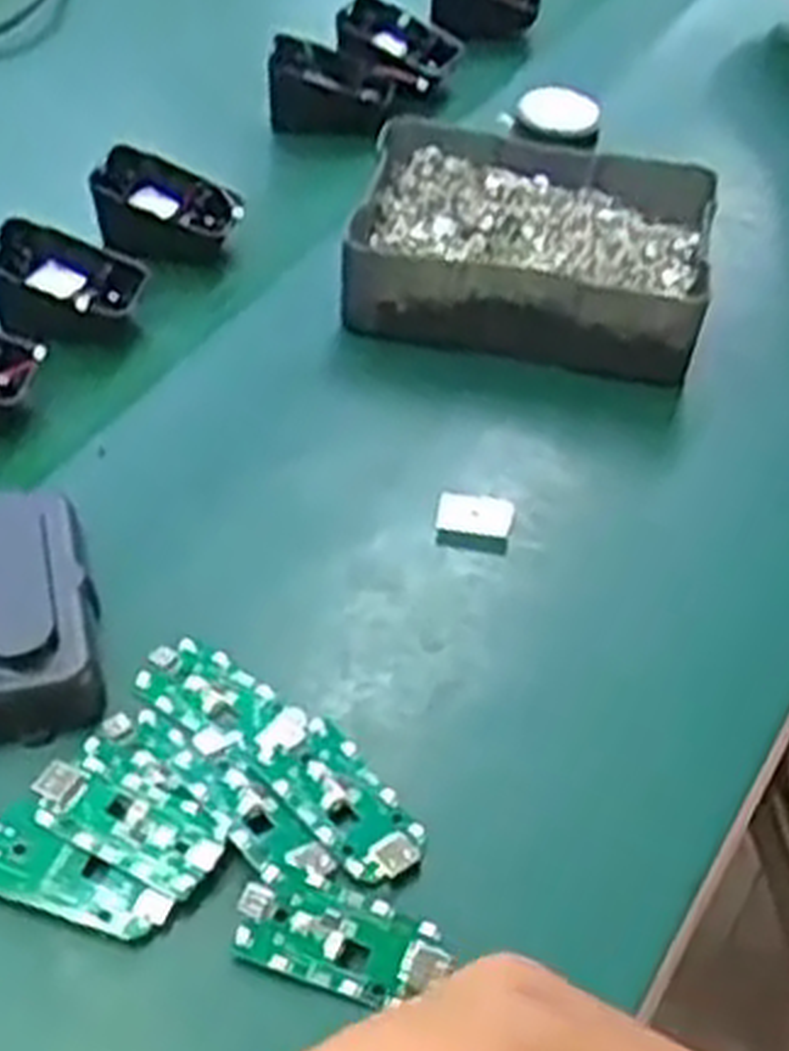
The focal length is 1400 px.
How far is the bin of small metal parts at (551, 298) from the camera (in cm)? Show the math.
Edge pixels: (347, 225), (708, 287)
True size: about 17.0 cm
Size in the image = sqrt((708 - 347)^2 + (287 - 225)^2) = 366 px
Distance from the camera = focal length * true size / size in the image = 1400 * 17.0 / 366 = 65.0 cm
